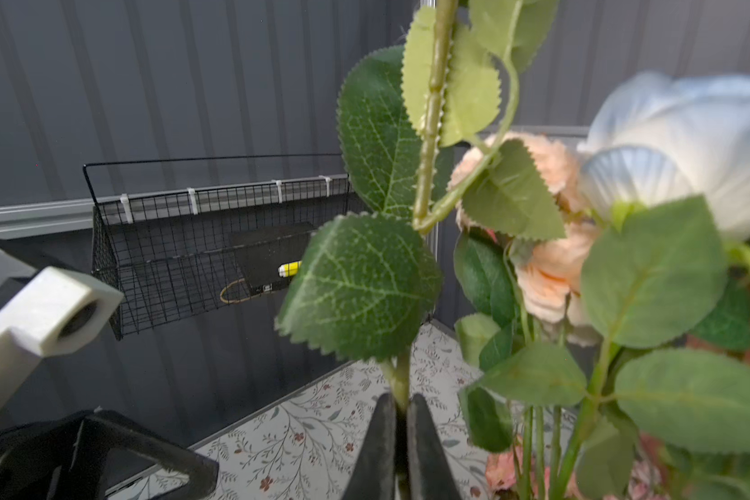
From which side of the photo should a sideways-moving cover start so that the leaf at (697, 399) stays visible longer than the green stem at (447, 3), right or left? left
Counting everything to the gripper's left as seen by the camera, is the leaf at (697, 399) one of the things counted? no
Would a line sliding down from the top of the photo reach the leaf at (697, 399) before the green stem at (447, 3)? no
